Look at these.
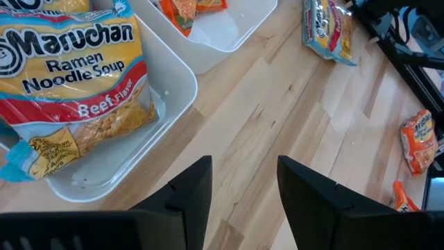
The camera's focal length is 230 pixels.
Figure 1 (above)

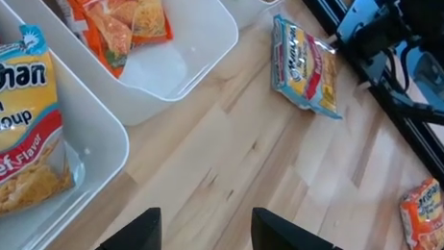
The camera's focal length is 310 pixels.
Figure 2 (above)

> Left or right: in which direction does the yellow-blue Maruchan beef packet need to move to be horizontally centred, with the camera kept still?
Left
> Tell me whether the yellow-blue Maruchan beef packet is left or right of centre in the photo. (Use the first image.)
Right
